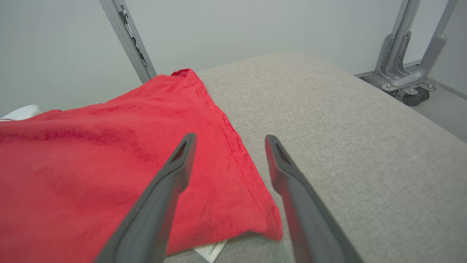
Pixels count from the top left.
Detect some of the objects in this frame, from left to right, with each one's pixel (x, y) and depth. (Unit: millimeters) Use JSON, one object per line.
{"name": "red cloth", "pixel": [69, 179], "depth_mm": 177}
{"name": "white object", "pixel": [210, 252], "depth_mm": 127}
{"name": "gray metal caster stand", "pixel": [416, 91], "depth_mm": 638}

